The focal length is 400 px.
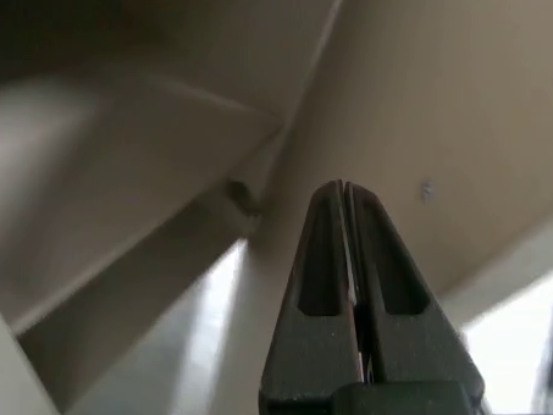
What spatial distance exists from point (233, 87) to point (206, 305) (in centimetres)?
41.5

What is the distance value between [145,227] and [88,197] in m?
0.058

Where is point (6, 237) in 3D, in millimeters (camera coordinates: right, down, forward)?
(-213, 24, 336)

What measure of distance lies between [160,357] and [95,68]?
1.515ft

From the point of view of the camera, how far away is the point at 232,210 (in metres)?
0.651

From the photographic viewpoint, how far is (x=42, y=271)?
1.075ft

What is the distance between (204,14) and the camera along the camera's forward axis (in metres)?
0.492

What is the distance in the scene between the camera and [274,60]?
0.480 m

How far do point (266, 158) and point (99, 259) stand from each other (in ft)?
0.924

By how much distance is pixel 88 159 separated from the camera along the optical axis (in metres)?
0.403

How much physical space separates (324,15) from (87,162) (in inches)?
11.12

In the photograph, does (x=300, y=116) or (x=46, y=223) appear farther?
(x=300, y=116)

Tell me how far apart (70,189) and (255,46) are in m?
0.261

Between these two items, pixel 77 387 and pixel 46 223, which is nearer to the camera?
pixel 46 223

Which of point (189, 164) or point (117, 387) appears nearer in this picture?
point (189, 164)

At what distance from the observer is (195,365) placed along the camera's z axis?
701 millimetres

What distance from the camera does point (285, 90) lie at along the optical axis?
19.64 inches

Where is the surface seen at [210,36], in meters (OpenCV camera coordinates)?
(-0.080, -0.213, 0.506)

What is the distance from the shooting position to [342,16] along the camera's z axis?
16.16 inches

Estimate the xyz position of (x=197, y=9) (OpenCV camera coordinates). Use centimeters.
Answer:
(-9.4, -23.9, 49.3)

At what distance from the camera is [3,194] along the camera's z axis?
1.166 feet
